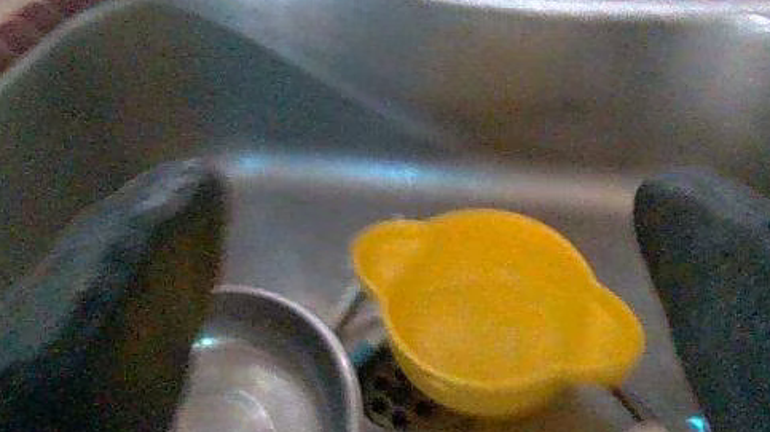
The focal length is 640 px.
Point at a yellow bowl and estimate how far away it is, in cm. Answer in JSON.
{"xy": [499, 318], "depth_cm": 29.3}
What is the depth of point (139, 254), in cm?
6.8
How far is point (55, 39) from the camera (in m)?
0.322
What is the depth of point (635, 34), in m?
0.319
